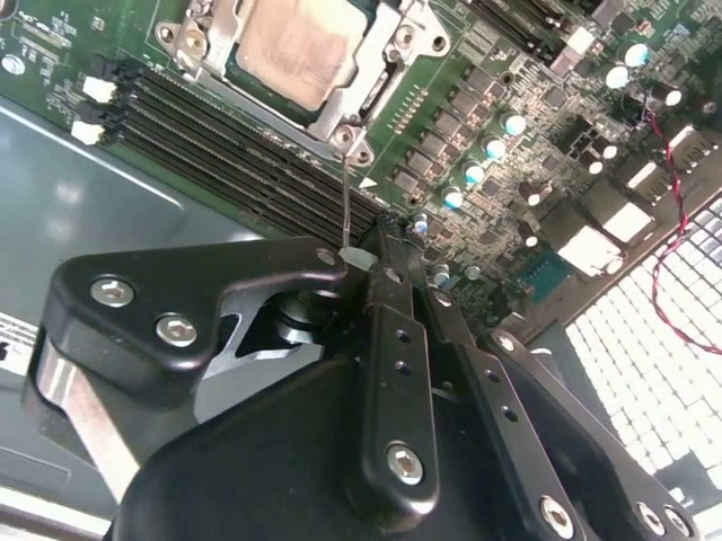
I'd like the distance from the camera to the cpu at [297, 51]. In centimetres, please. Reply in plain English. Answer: From the lens, the cpu at [297, 51] is about 17.3cm away.
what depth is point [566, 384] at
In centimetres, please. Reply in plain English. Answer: Point [566, 384] appears at a camera distance of 19.0cm.
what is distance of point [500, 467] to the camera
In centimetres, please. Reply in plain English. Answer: From where the picture was taken, point [500, 467] is about 6.9cm away.
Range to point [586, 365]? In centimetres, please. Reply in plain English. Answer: The distance from the camera to point [586, 365] is 18.6cm.
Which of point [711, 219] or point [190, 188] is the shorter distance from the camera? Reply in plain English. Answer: Weighing point [711, 219] against point [190, 188] for camera distance, the nearer is point [711, 219].
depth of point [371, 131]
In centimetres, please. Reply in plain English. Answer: The z-distance from the camera to point [371, 131] is 19.7cm.
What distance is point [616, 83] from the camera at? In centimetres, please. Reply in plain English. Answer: The depth of point [616, 83] is 17.5cm.
